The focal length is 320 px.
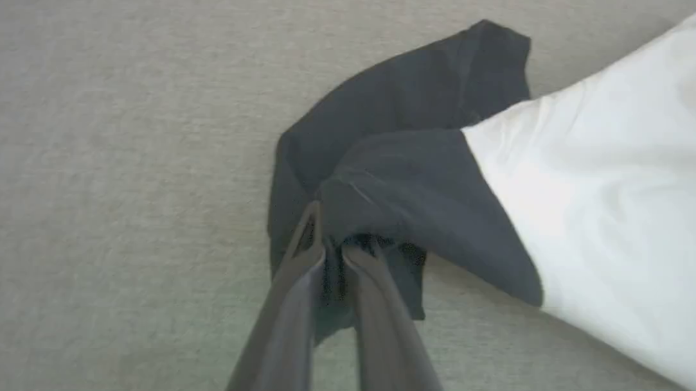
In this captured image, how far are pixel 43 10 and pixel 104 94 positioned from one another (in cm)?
8.3

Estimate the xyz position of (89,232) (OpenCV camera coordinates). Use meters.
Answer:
(-0.125, 0.018, 0.140)

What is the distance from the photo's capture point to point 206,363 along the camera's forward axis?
137 millimetres

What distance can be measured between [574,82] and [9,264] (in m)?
0.336

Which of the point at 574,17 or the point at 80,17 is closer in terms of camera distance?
the point at 80,17

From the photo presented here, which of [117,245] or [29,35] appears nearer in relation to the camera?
[117,245]

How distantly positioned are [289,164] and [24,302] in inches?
5.53

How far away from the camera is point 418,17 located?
0.205m

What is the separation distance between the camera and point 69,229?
0.139m

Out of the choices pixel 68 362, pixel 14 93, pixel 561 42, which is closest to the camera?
pixel 68 362

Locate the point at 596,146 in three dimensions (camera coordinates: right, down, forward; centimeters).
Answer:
(14.4, -2.8, 18.9)

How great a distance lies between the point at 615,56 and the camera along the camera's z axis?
0.226 m

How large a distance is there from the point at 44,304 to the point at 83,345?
1.08 inches

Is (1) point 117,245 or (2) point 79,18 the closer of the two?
(1) point 117,245

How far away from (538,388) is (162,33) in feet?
0.917

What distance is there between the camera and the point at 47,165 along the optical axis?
0.473 feet

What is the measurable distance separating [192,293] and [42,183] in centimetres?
9.7

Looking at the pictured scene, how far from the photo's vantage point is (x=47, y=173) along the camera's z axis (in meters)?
0.143

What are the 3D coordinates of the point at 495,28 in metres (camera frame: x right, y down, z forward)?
(0.098, -0.111, 0.211)

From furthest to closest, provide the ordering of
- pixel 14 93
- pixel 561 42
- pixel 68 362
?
pixel 561 42 > pixel 14 93 > pixel 68 362

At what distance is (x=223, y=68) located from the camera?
0.171m

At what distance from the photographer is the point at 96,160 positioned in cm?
14.8

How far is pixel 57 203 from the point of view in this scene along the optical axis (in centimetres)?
14.1
